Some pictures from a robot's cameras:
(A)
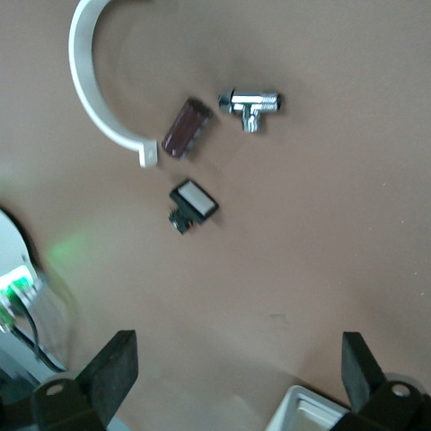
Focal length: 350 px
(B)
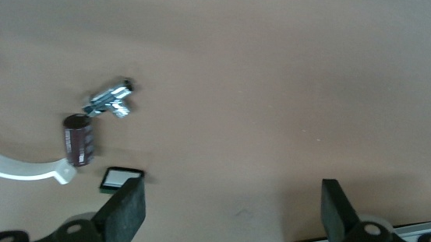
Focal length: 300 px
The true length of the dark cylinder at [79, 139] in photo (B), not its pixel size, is 6.6 cm.
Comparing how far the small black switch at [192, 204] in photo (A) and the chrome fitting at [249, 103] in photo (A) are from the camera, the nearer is the chrome fitting.
